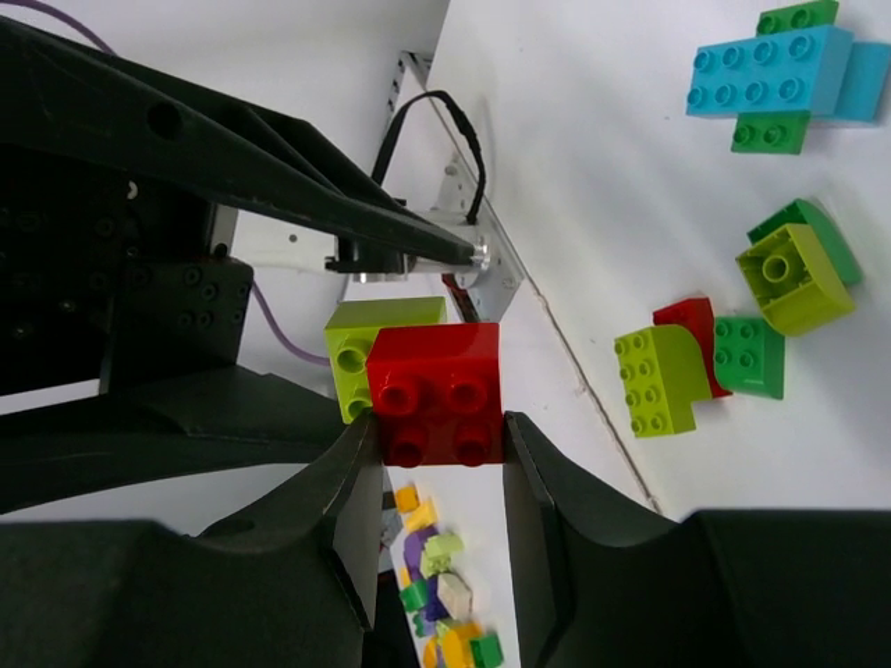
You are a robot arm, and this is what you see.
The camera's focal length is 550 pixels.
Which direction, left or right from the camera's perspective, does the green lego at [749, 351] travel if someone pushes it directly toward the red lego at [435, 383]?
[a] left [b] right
a
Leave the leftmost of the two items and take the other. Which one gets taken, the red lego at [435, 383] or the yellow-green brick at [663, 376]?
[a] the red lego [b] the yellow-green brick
b
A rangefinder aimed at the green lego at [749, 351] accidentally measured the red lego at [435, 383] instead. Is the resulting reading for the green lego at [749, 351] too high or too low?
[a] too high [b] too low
b
